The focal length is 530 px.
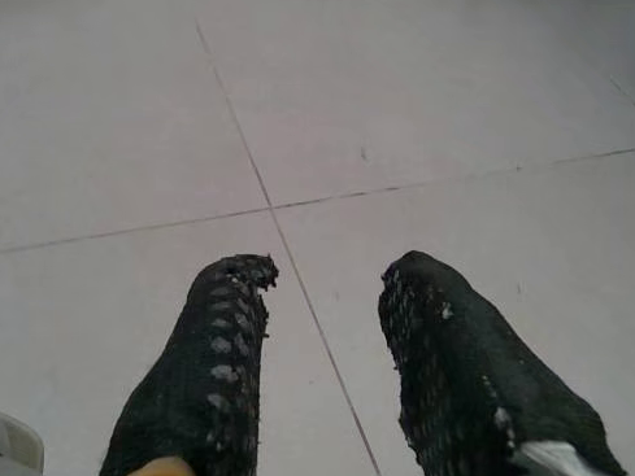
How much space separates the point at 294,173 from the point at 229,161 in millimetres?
71

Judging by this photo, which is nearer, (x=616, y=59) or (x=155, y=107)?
(x=155, y=107)

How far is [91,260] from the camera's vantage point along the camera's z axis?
17.44 inches

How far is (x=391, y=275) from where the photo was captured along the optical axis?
0.331 ft

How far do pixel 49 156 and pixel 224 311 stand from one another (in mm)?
503

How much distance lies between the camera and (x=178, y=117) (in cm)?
57.4

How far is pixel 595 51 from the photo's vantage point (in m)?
0.887

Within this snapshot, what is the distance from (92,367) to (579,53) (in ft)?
2.828

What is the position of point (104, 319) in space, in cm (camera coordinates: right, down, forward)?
(-17.3, 6.7, 41.2)

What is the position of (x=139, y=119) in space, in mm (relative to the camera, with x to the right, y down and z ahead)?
(-194, -128, 556)

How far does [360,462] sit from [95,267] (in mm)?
268

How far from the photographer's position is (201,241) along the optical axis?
483 mm

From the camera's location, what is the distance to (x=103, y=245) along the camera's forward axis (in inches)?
17.87

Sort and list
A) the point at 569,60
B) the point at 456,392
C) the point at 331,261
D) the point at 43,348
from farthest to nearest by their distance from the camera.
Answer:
1. the point at 569,60
2. the point at 331,261
3. the point at 43,348
4. the point at 456,392

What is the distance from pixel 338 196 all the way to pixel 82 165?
26.2 centimetres

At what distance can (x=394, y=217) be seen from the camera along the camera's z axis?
55.8 cm

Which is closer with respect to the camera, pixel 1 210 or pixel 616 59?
pixel 1 210

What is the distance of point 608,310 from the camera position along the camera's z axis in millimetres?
544

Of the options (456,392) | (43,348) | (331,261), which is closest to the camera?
(456,392)

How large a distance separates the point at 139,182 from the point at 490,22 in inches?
25.50

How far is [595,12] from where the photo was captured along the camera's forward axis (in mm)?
969

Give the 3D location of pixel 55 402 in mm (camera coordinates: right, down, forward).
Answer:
(-190, 120, 365)
